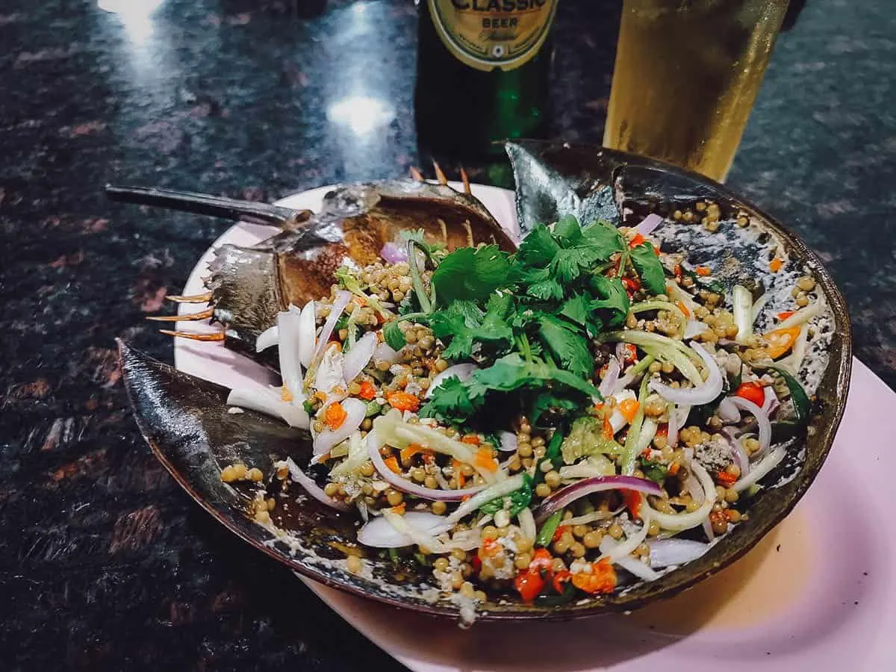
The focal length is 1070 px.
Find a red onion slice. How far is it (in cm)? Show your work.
Pixel: (594, 487)
Endpoints: (538, 508), (655, 483)
Span in the image = √((655 − 538)² + (508 − 483)²) = 120 px
Real span ≈ 3.7 cm
Distance = focal length × real span / span in the image = 1070 × 3.7 / 120 = 33.0 cm
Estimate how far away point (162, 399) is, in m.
0.35
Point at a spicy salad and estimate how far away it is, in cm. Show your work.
Pixel: (534, 408)
Endpoints: (234, 408), (808, 399)
Span in the image = √((808 − 234)² + (408 − 399)²) = 574 px
Real span ≈ 18.7 cm
Distance = focal length × real span / span in the image = 1070 × 18.7 / 574 = 34.9 cm
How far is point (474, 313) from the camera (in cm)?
36.5
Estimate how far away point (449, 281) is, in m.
0.37
